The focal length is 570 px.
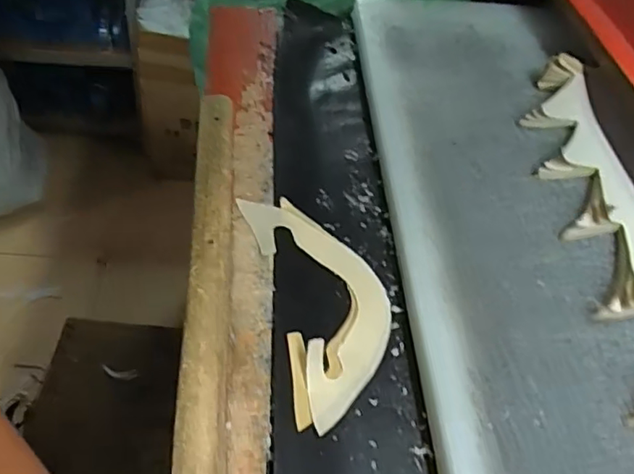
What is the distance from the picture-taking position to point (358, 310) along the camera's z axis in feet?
1.972

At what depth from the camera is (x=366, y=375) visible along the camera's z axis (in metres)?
0.550

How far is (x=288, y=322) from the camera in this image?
1.819 feet

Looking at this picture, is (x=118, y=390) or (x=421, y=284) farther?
(x=118, y=390)

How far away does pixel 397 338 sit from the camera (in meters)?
0.588

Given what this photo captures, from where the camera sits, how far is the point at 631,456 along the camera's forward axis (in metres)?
0.506

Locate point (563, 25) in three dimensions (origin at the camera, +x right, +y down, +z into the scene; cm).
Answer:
(36.2, -31.7, 90.3)

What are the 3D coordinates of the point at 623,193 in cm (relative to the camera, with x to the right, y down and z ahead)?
(37.7, -5.5, 76.8)

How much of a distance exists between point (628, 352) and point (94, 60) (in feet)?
5.382

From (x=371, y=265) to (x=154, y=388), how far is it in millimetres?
989

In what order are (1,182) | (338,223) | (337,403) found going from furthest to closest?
1. (1,182)
2. (338,223)
3. (337,403)

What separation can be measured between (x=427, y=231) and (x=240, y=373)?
10.29 inches

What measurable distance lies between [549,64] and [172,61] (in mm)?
1173

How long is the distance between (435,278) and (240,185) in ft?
0.790

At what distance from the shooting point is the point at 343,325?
0.579 meters

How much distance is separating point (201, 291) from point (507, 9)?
72.9cm

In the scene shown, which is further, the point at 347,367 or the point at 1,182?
the point at 1,182

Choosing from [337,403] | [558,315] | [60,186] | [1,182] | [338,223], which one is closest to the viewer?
[337,403]

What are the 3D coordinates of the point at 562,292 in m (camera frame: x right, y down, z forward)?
(0.242, 0.055, 0.610)

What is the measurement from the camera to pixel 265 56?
85.0cm

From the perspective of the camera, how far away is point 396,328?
0.593m

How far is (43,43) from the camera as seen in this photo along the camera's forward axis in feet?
5.786

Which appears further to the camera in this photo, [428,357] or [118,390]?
[118,390]
